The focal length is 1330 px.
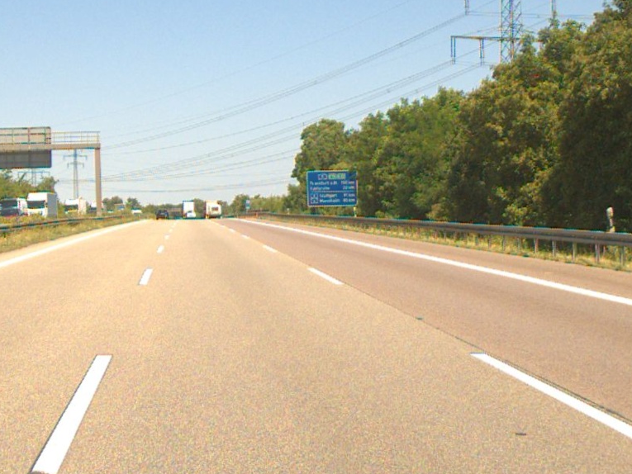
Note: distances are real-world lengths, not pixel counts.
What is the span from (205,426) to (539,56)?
5285 cm

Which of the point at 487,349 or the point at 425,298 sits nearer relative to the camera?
the point at 487,349

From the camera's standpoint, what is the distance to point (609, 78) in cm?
3984

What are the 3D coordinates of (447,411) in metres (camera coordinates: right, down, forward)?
(0.96, 1.22, 9.94)

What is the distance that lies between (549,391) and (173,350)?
460 centimetres

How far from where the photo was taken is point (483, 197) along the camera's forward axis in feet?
213

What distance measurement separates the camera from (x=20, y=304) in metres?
20.5

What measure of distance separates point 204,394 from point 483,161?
174 feet

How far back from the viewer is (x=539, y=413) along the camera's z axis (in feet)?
32.0

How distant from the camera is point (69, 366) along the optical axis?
12551 millimetres

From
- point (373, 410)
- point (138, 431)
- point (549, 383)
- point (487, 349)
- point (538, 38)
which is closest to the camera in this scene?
point (138, 431)

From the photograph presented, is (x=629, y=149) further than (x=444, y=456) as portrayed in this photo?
Yes

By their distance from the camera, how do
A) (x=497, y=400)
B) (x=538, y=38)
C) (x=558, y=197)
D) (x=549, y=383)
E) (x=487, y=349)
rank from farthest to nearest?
1. (x=538, y=38)
2. (x=558, y=197)
3. (x=487, y=349)
4. (x=549, y=383)
5. (x=497, y=400)

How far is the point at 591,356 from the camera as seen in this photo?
1332 cm

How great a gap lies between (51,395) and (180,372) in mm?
1764

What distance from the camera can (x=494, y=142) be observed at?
58531mm

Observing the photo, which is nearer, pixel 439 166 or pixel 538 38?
pixel 538 38

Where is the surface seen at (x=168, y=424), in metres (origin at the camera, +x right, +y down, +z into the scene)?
(-1.02, 1.25, 9.29)

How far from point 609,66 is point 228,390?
38.5m

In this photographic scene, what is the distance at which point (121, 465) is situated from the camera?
25.9 ft

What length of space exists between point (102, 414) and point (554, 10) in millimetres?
54058

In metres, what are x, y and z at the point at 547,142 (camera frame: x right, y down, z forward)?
(10.09, -3.95, 58.99)

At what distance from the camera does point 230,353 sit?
13.7 m
